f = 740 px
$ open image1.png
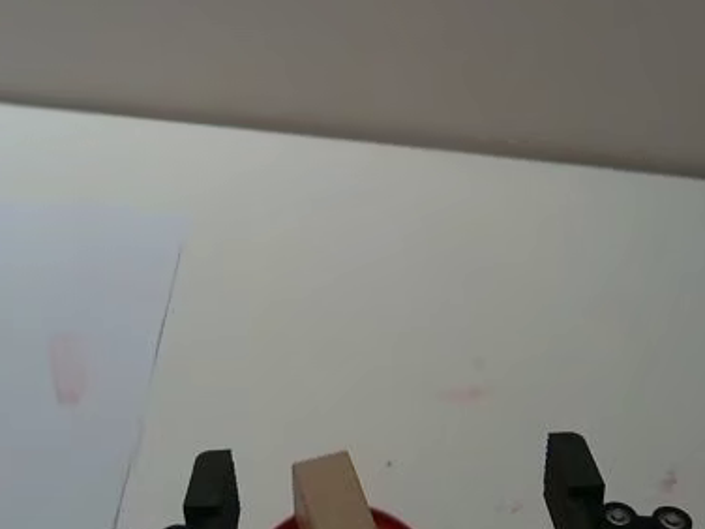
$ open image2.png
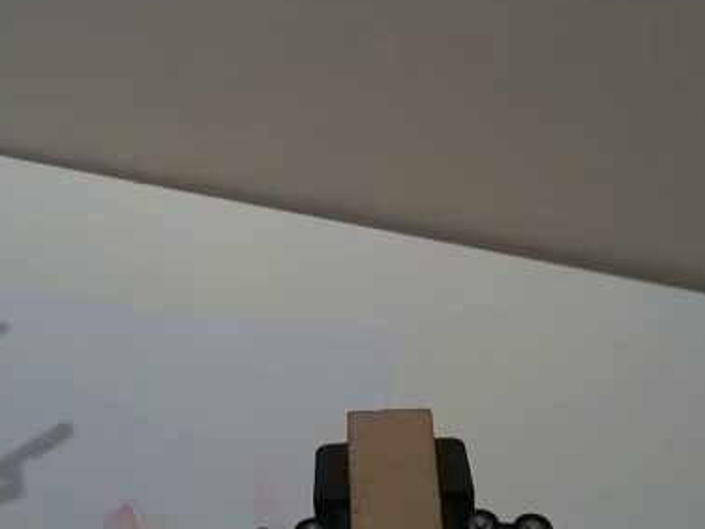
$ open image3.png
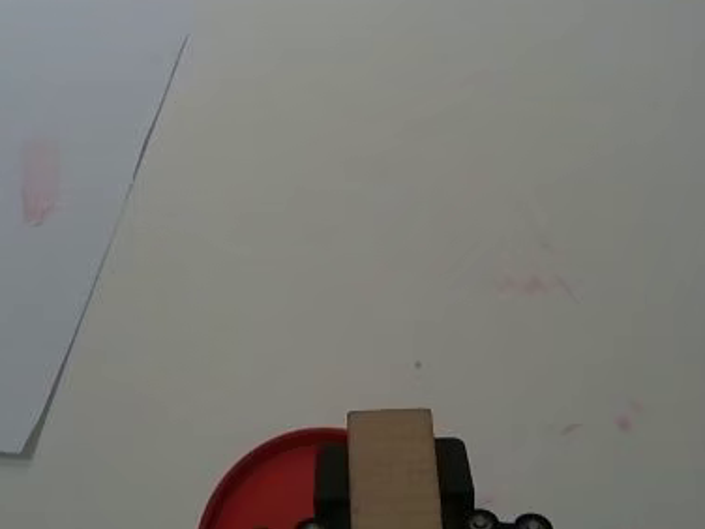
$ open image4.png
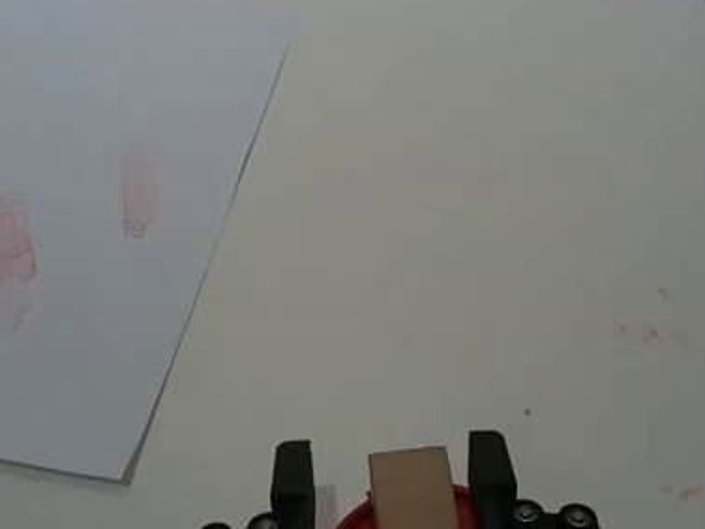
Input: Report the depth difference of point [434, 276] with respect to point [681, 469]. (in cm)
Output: Point [434, 276] is 3.4 cm farther back.
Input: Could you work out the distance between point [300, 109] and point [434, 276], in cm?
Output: Straight line: 8.6 cm.
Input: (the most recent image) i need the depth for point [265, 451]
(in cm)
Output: 21.7 cm from the camera.
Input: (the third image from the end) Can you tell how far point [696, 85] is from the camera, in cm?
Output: Around 29.7 cm.
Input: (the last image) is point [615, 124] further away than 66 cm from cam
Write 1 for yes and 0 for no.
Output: 0
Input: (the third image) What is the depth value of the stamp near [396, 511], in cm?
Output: It's 14.2 cm away.
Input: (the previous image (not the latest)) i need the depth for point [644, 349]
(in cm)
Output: It's roughly 23.6 cm from the lens.
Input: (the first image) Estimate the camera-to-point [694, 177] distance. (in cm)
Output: I'd estimate 44.5 cm.
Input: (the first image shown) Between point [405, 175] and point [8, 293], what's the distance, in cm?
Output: Around 20.5 cm.
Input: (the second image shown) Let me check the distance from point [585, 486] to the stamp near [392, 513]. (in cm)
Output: Straight line: 17.2 cm.
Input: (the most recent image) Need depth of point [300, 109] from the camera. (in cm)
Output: Approximately 28.2 cm.
